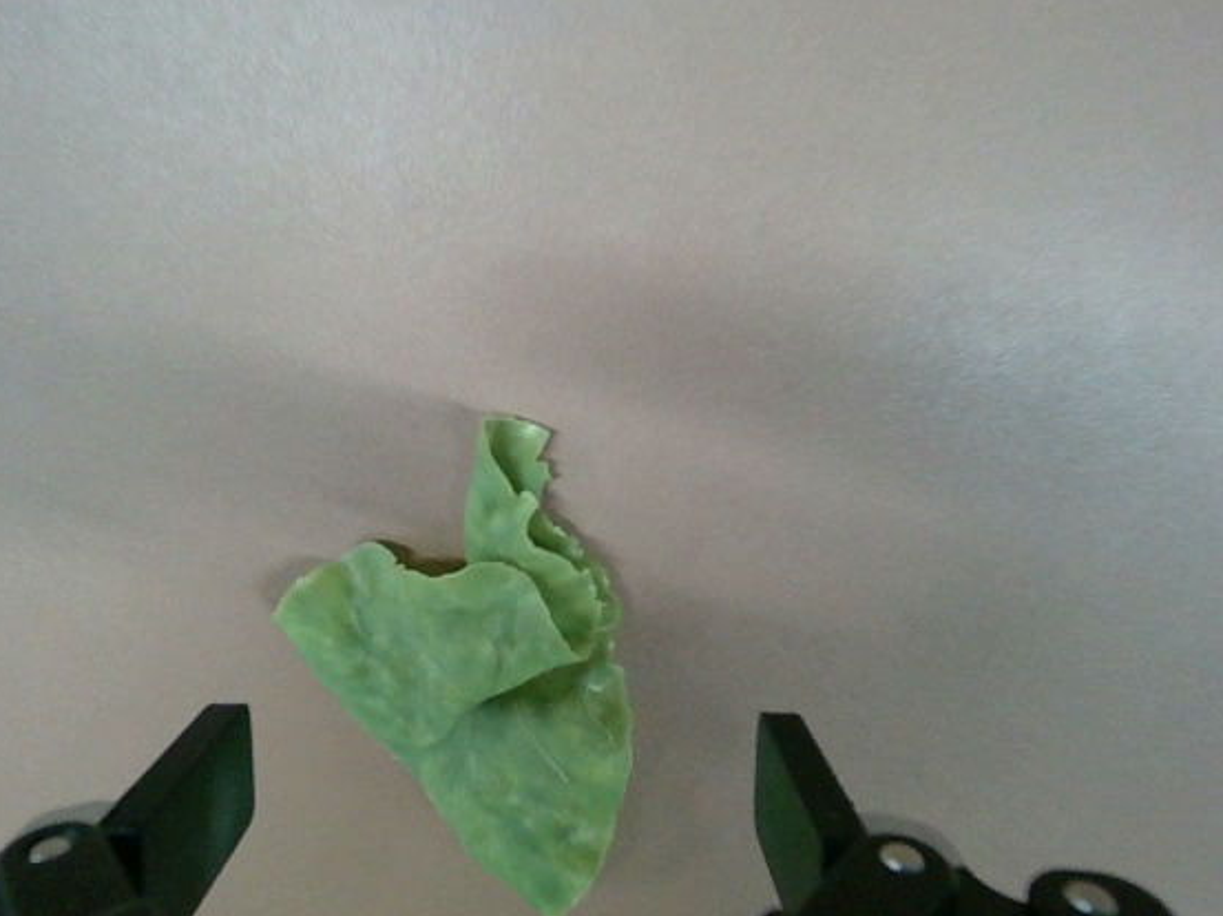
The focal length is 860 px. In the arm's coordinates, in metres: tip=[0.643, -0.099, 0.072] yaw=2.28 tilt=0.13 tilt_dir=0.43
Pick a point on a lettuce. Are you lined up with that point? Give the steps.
Lettuce: pixel (489, 673)
Going straight down, the gripper lands at: (528, 619)
Offset right in the image: about -0.011 m
Offset up in the image: about -0.017 m
Image right, in the arm's axes = (cos(yaw), sin(yaw)) = (cos(2.28), sin(2.28)) = (-0.651, 0.759)
Image up, in the arm's axes = (-sin(yaw), cos(yaw)) = (-0.759, -0.651)
Move = offset right * image right + offset up * image up = -0.011 * (-0.651, 0.759) + (-0.017) * (-0.759, -0.651) = (0.020, 0.003) m
Goal = tip + move = (0.643, -0.099) + (0.020, 0.003) = (0.663, -0.096) m
Distance to move = sqrt(0.020^2 + 0.003^2) = 0.02022 m
Lined up (within 0.02 m)? 0.02022 >= 0.02, so no
